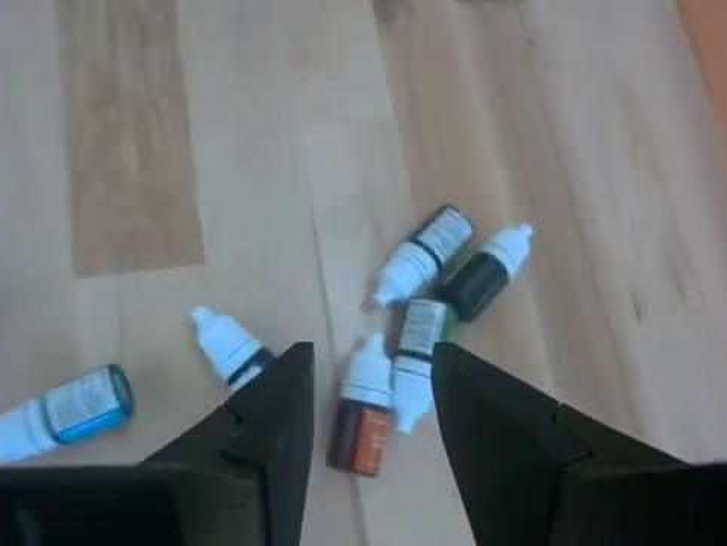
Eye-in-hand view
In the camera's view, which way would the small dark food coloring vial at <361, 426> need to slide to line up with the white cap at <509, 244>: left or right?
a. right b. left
a

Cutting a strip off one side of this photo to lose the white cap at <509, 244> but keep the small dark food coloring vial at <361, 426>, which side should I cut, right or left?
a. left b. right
b

